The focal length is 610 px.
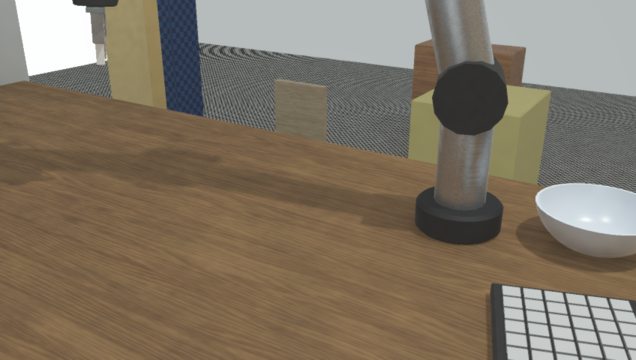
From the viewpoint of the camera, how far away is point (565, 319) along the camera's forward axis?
52.8 cm

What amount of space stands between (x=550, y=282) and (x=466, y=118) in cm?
18.8

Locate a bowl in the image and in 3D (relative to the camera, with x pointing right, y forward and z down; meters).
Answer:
(592, 215), at (0.329, 0.729, 0.043)

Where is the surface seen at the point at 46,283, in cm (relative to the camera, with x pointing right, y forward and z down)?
(-27.3, 61.2, 10.5)

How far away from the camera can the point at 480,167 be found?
677 millimetres

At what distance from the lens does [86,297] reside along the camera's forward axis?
589 mm

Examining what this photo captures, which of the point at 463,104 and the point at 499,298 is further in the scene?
the point at 463,104

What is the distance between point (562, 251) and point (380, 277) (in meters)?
0.216

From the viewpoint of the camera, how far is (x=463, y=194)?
687mm

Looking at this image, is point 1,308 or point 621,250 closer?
point 1,308

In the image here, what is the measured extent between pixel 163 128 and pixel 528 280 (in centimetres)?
71.4

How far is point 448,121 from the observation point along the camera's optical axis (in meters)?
0.647

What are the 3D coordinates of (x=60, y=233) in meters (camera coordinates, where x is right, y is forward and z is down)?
(-0.302, 0.714, 0.063)

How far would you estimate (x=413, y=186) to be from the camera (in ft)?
2.788

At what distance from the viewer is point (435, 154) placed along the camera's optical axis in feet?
6.381

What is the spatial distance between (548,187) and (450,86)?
196 mm

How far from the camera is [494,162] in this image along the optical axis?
1846 millimetres

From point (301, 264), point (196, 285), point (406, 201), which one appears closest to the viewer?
point (196, 285)
